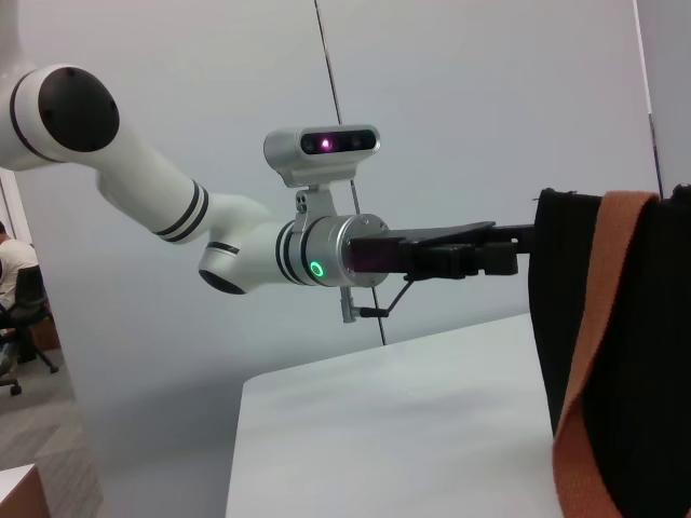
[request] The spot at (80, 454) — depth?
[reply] 265.2 cm from the camera.
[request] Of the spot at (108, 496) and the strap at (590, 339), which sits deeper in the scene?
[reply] The spot at (108, 496) is further away.
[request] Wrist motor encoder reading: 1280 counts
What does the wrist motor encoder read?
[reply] 1280 counts
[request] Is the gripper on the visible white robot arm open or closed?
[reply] Closed, or nearly closed
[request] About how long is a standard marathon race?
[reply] A standard marathon is about 42.2 kilometres long.
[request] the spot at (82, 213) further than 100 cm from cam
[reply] Nope
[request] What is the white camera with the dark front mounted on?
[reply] The end of the white robot arm
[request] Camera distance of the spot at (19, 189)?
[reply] I'd estimate 79.6 cm.
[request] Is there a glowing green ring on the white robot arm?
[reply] Yes, a green ring is lit up near the end of the arm.
